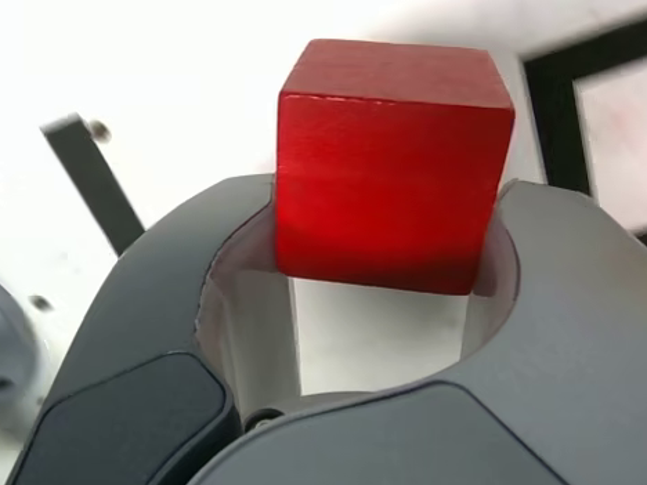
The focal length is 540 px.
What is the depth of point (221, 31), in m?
0.205
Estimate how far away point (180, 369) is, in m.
0.074
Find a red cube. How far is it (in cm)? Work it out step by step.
Pixel: (390, 167)
Endpoints: (277, 153), (501, 176)
Size in pixels = √((501 − 277)² + (176 − 153)²) = 225 px
True size ≈ 3.9 cm
Depth = focal length × true size / size in pixels = 540 × 3.9 / 225 = 9.4 cm
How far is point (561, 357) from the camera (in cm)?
6.6
